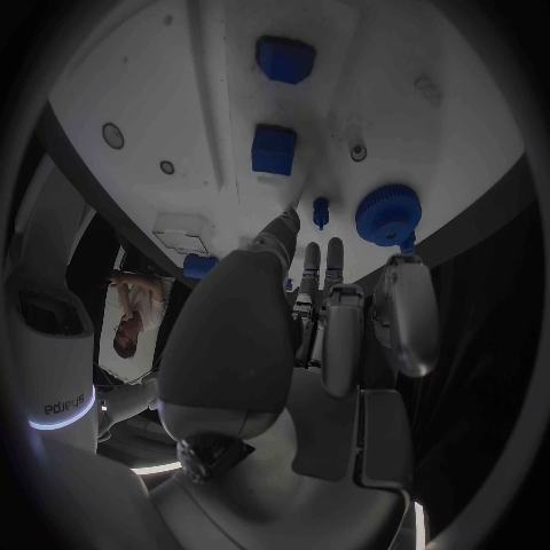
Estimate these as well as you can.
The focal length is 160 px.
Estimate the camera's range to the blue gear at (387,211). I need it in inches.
3.7
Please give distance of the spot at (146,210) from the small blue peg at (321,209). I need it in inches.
7.6
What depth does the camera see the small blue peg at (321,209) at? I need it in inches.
4.4
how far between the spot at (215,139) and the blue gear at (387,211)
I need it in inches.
4.9
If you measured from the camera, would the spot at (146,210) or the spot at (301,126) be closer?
spot at (301,126)
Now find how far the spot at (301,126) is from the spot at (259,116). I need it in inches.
0.9
